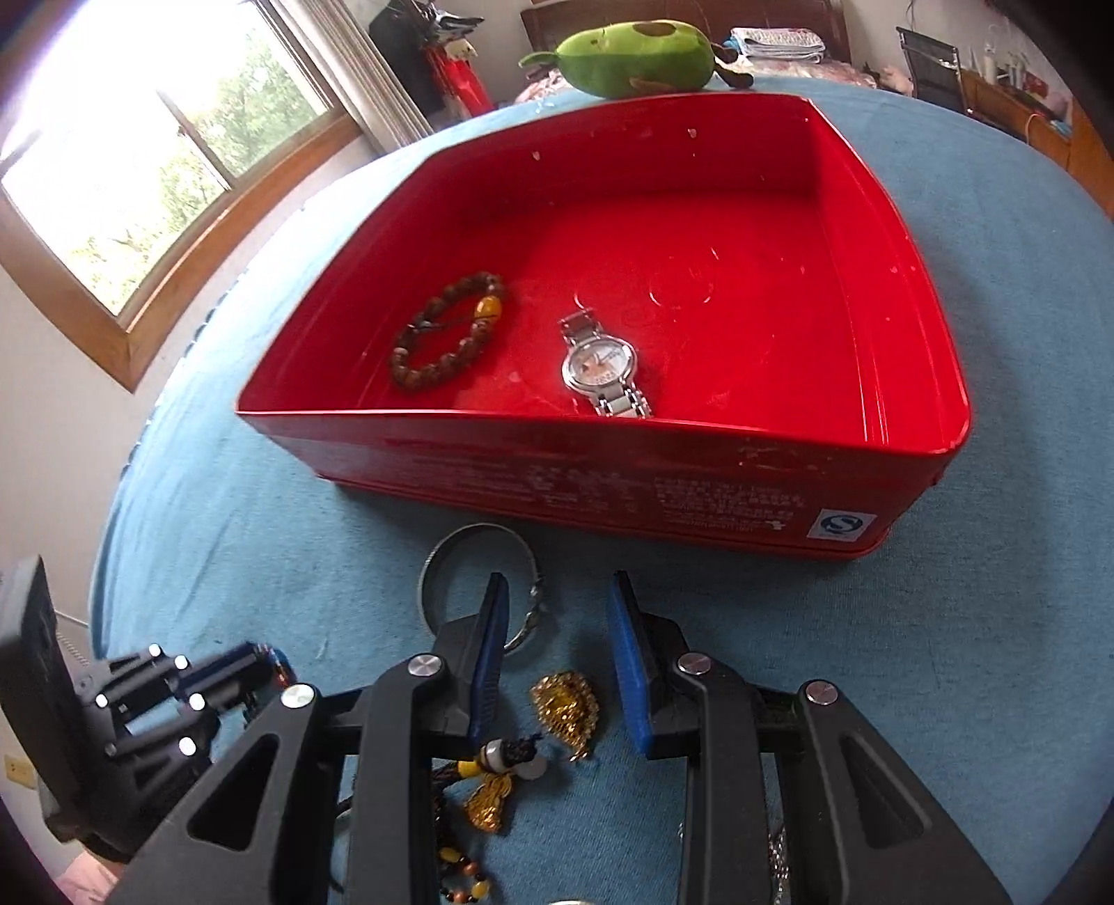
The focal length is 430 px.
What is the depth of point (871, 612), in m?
0.101
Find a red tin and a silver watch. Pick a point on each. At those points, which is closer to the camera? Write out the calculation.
Red tin: pixel (628, 479), depth ≈ 9.8 cm
Silver watch: pixel (601, 366), depth ≈ 16.6 cm
Depths: 9.8 < 16.6
Closer to the camera: red tin
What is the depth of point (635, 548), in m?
0.137
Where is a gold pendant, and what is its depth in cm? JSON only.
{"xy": [565, 709], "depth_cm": 11.8}
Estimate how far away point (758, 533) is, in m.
0.106
